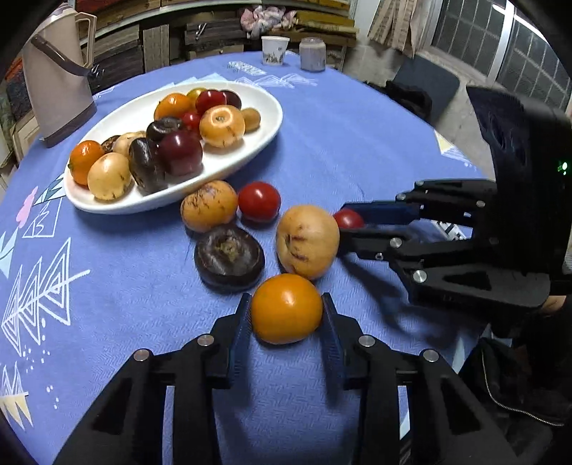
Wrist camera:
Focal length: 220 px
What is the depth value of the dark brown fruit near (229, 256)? Roughly 0.124 meters.
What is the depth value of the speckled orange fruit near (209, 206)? Roughly 0.130 meters.
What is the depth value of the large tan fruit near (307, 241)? Roughly 0.116 meters.
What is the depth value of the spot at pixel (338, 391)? Roughly 0.105 meters.
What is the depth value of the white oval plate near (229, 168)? Roughly 0.147 meters.
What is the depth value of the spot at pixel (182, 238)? Roughly 0.150 meters.
